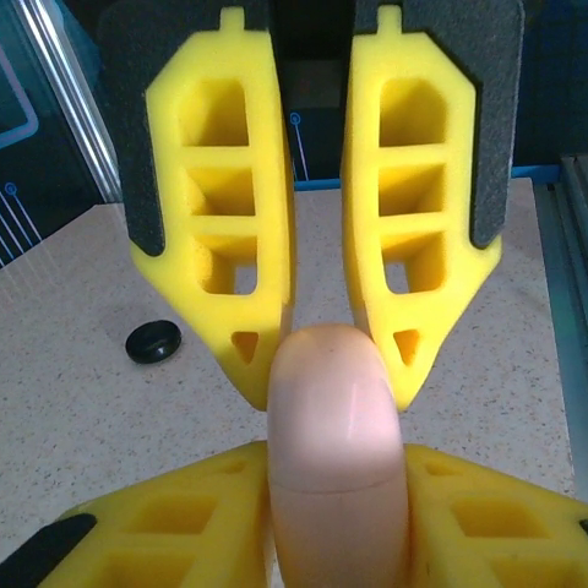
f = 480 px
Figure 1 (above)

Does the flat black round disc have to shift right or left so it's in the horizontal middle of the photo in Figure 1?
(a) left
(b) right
b
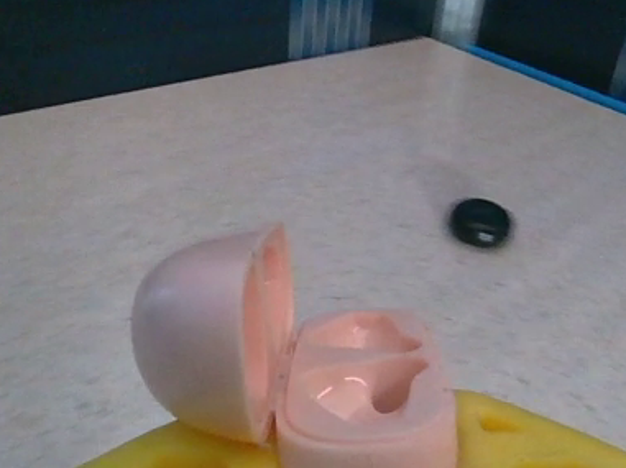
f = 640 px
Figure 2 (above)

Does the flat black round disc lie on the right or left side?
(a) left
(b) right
b
